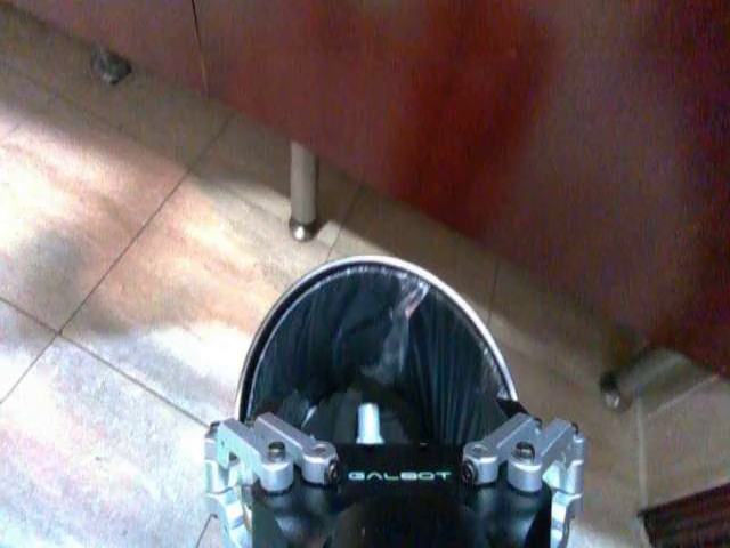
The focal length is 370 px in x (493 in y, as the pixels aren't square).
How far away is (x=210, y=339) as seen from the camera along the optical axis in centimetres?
66.4

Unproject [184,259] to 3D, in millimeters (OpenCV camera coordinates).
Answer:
(-352, -32, 714)

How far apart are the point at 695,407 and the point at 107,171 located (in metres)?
1.089

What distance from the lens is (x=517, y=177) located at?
16.81 inches

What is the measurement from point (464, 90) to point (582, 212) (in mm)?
173

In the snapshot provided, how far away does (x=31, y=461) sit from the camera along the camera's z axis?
0.543 m

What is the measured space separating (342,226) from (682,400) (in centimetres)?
61.2

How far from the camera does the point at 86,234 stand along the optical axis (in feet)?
2.319

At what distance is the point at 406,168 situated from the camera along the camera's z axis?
48.1 cm

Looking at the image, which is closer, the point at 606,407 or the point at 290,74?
the point at 290,74

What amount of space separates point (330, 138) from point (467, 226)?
20.5cm

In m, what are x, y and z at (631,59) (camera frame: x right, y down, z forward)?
(0.233, -0.146, 0.322)

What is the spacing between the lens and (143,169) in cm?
77.7

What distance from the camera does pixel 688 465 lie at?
519 mm

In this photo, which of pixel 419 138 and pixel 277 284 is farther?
pixel 277 284

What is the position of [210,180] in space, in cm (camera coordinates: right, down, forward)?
(-33.2, -16.1, 78.7)

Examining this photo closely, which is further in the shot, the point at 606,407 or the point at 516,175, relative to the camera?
the point at 606,407

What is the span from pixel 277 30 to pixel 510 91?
27.2 cm

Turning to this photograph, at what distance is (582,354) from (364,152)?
1.663ft

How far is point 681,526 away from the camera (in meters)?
0.503

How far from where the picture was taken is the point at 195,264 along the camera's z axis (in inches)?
28.08
